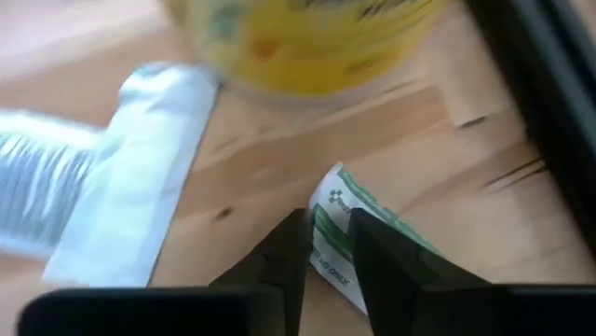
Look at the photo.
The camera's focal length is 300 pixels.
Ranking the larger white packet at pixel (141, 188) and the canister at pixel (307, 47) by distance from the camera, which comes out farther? The larger white packet.
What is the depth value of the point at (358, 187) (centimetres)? Approx. 11 cm.
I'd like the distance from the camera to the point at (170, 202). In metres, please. Approx. 0.12 m.
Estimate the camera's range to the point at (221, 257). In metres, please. Approx. 0.12 m.
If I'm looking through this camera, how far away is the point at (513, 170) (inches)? Approx. 5 in.
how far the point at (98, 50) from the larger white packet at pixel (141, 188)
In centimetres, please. Approx. 6 cm.
